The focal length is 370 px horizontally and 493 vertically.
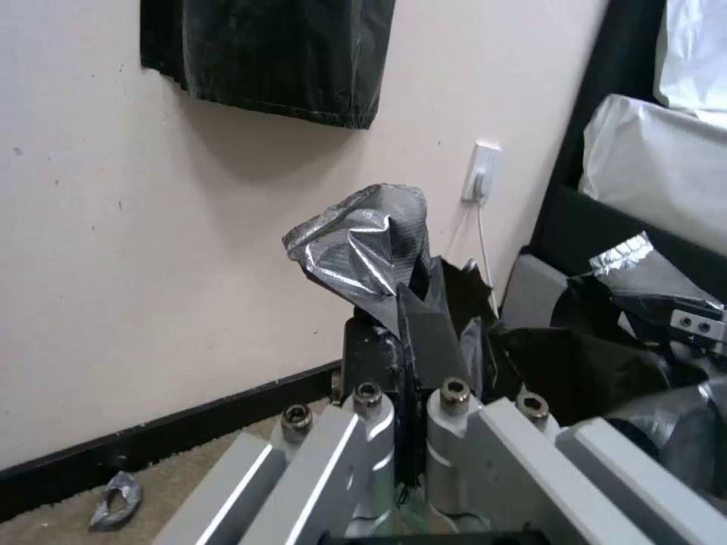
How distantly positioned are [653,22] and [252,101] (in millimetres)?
609

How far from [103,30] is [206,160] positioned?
5.06 inches

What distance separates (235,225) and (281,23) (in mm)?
205

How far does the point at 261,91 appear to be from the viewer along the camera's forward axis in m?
0.363

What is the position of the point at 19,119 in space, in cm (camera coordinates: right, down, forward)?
(-30.1, -10.6, 31.9)

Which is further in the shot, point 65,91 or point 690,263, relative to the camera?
point 690,263

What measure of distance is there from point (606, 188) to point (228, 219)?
55.2 cm

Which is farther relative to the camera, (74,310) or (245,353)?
(245,353)

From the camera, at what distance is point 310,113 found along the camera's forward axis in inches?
15.09

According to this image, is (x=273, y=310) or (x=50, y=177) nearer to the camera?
(x=50, y=177)

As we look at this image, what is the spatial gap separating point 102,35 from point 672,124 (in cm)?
69.1

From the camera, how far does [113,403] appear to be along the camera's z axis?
1.524 feet

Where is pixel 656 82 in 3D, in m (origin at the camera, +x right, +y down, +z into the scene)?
(0.452, -0.229, 0.557)

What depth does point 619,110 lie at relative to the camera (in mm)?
541

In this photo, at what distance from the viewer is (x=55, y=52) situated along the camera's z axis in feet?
1.041

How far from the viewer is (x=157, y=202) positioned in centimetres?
40.9

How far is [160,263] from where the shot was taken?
17.15 inches

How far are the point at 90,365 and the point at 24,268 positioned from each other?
0.367ft

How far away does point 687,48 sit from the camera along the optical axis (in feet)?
1.729

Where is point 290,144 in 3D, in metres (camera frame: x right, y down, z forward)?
(-0.094, -0.133, 0.481)

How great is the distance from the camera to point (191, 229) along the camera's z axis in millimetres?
444
